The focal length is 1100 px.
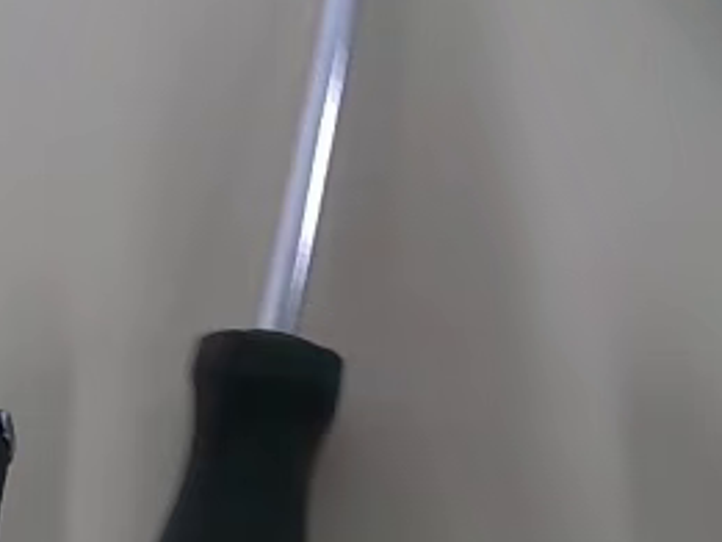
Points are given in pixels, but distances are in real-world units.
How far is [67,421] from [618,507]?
66 mm

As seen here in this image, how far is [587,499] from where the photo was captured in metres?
0.129

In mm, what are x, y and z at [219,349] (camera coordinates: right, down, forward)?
(-16, 9, 126)

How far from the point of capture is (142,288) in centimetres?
13.5

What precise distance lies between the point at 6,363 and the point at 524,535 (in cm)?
6.5

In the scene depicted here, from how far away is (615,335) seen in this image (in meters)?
0.138

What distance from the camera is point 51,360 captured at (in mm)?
130

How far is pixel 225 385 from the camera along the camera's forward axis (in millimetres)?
122

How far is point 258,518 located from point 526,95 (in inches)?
2.74

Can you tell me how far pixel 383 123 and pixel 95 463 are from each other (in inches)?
2.28

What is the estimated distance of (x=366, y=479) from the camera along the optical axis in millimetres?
128

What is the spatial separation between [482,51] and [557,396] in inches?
1.93

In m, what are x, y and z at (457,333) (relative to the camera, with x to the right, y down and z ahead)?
(0.012, 0.008, 0.137)

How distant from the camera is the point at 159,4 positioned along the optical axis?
0.151 metres

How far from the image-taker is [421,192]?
144mm

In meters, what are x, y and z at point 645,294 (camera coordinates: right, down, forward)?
(0.036, 0.003, 0.141)

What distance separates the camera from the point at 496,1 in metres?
0.156
